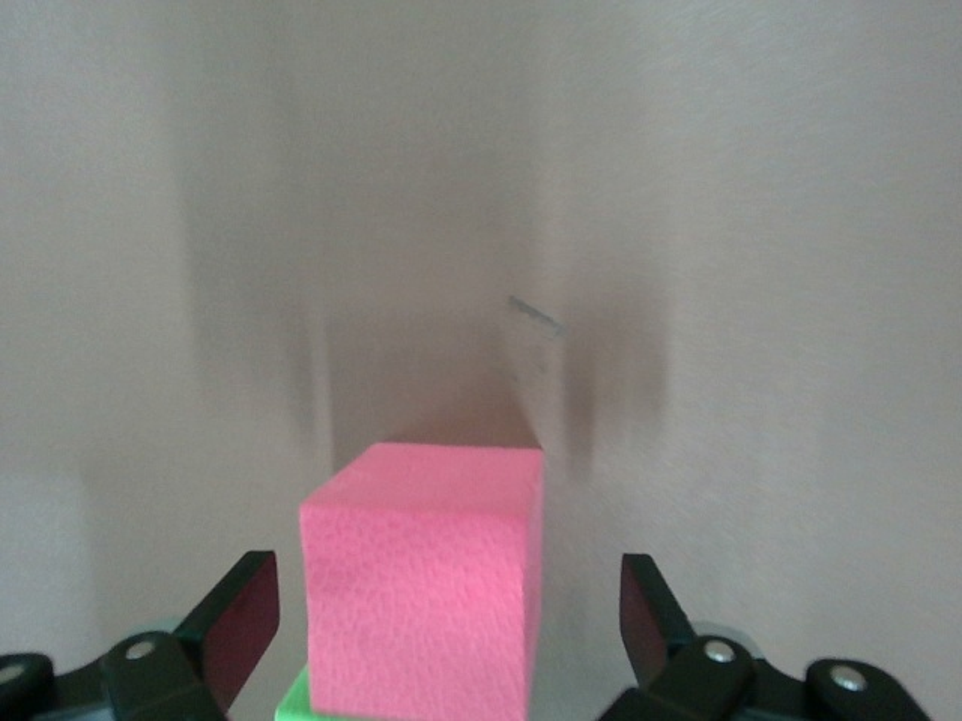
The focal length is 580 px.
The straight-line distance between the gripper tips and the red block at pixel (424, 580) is 29 mm.
